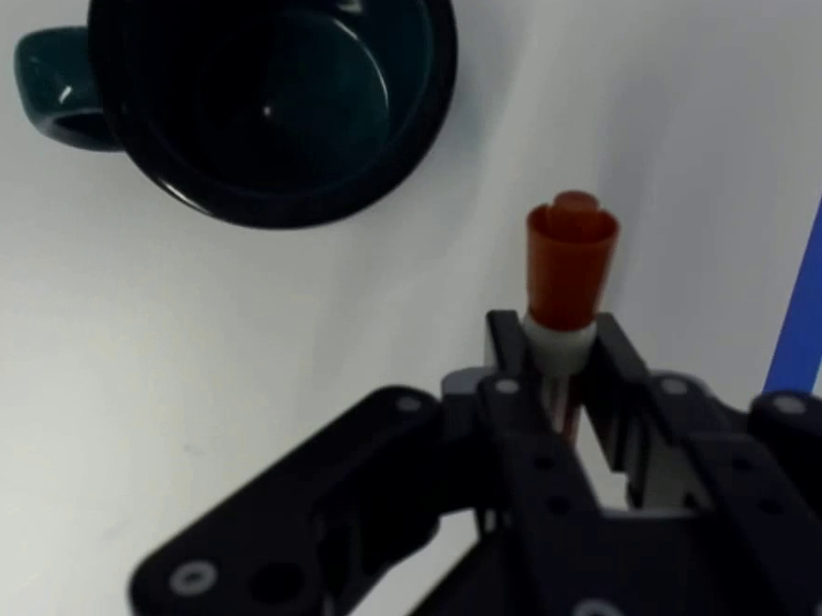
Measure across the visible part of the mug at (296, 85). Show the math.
True size ≈ 12.7 cm
Edges: (18, 85), (453, 85)
Size in pixels = 453 − 18 = 435 px
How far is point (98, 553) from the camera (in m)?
0.273
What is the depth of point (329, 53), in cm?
26.6
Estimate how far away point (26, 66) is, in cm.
19.8
